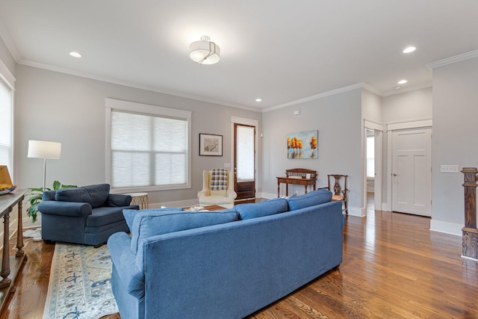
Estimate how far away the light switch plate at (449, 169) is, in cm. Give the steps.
Edges: (440, 168), (458, 168)
Actual size ≈ 30.3 cm
Apparent size = 458 − 440 = 18 px
Focal length ≈ 220 px
Depth = focal length × actual size / apparent size = 220 × 30.3 / 18 = 370.3 cm
